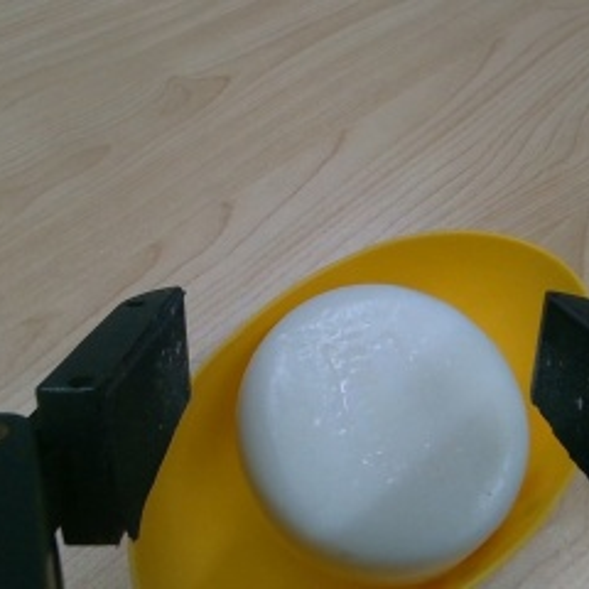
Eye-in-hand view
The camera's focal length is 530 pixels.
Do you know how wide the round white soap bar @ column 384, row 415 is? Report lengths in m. roughly 0.060 metres
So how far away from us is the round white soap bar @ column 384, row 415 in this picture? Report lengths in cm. Estimated at 11.1 centimetres.
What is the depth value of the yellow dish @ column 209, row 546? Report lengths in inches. Looks like 4.7 inches.
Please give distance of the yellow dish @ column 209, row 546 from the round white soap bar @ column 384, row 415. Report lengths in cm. They're about 5.0 centimetres apart.
